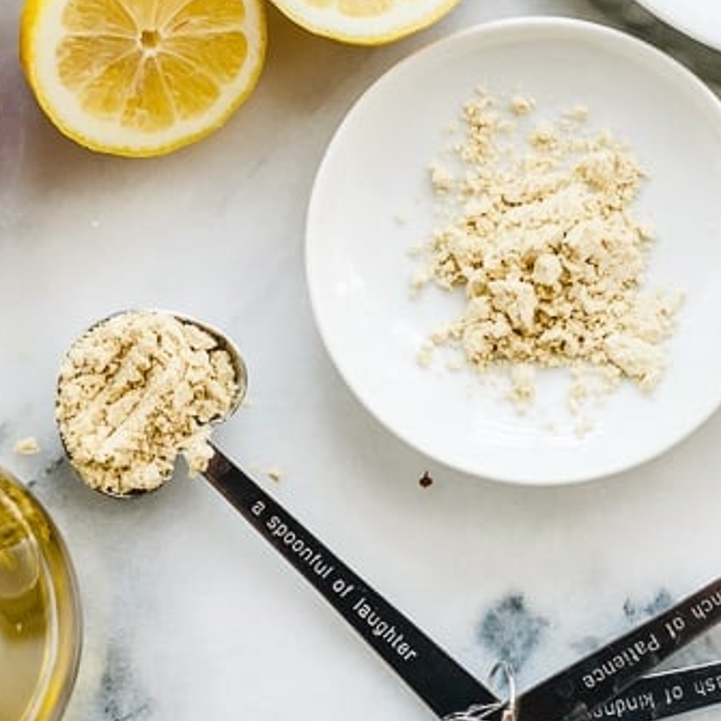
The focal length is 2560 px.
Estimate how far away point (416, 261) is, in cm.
60.0
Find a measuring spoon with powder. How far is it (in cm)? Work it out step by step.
Location: (175, 418)
Edge pixels: (80, 336), (498, 707)
Apparent size = sqrt((498 - 80)^2 + (707 - 336)^2) = 559 px
True size ≈ 12.7 cm
Depth = focal length * true size / apparent size = 2560 * 12.7 / 559 = 58.2 cm
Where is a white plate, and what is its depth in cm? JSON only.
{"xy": [405, 214], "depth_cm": 60.1}
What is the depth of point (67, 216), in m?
0.607
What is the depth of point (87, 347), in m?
0.585
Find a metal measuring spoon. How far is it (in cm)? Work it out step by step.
Location: (328, 564)
Edge pixels: (95, 323), (461, 711)
Apparent size = sqrt((461 - 95)^2 + (711 - 323)^2) = 533 px
True size ≈ 12.2 cm
Depth = focal length * true size / apparent size = 2560 * 12.2 / 533 = 58.6 cm
